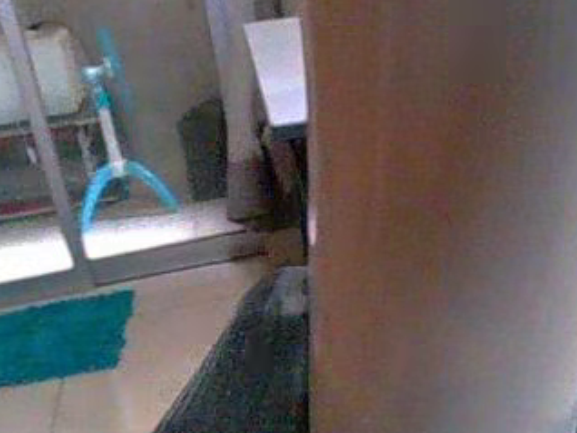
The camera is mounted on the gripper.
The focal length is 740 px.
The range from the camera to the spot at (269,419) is 2.4 inches.
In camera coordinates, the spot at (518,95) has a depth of 2.1 inches.
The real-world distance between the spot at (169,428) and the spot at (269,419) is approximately 0.5 inches.
